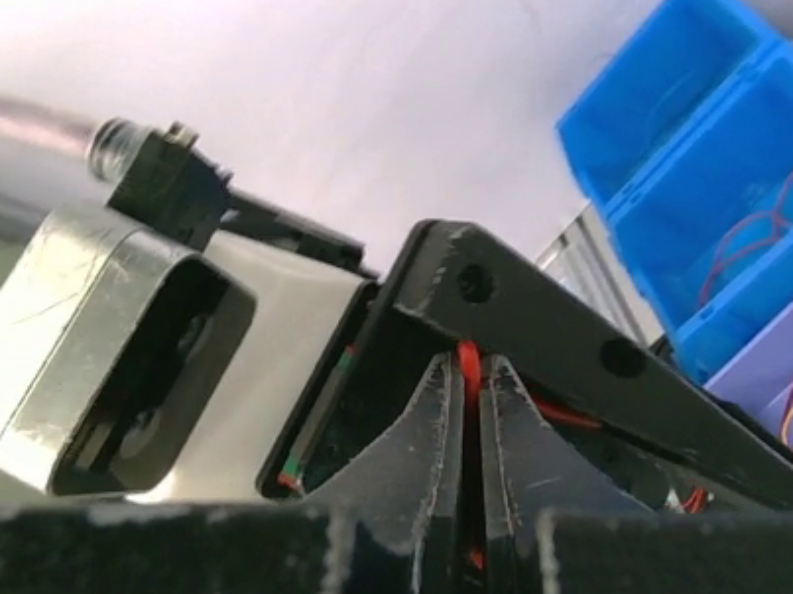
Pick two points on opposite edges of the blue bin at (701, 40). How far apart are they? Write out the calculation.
Real span ≈ 23.7 cm
Edges: (573, 170), (739, 1)
Span in the image = sqrt((739 - 573)^2 + (170 - 1)^2) = 237 px
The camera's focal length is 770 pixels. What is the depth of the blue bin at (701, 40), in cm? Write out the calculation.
Depth = focal length * real span / span in the image = 770 * 23.7 / 237 = 77.0 cm
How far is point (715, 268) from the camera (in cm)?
71.3
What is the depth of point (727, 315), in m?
0.568
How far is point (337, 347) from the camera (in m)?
0.161
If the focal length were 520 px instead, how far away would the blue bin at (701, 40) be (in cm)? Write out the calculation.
Depth = focal length * real span / span in the image = 520 * 23.7 / 237 = 52.0 cm
